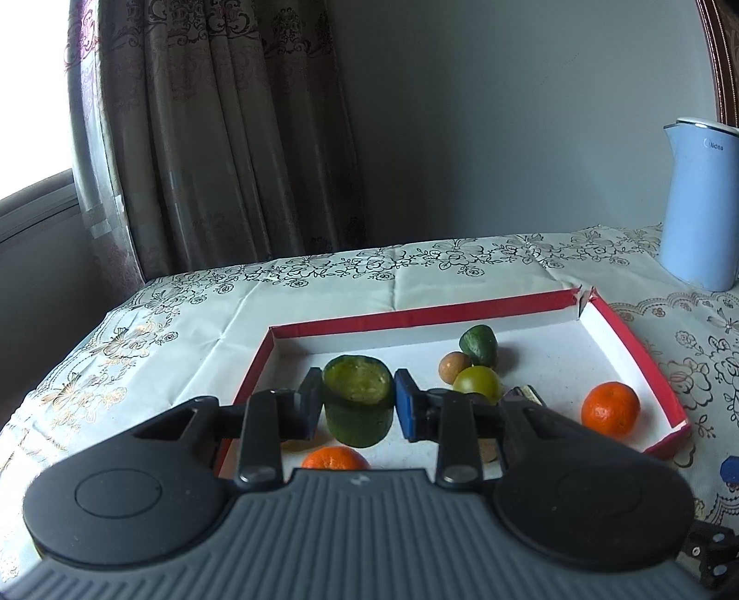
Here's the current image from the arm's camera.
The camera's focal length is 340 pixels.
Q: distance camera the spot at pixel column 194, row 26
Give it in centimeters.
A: Somewhere near 56.1 cm.
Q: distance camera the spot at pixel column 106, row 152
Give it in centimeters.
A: Somewhere near 49.8 cm.
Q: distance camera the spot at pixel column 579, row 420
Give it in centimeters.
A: Somewhere near 19.8 cm.
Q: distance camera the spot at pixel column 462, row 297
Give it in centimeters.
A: Somewhere near 38.2 cm.
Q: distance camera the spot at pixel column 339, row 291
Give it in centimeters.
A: Somewhere near 43.4 cm.
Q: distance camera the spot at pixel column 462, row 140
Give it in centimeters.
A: Somewhere near 96.9 cm.
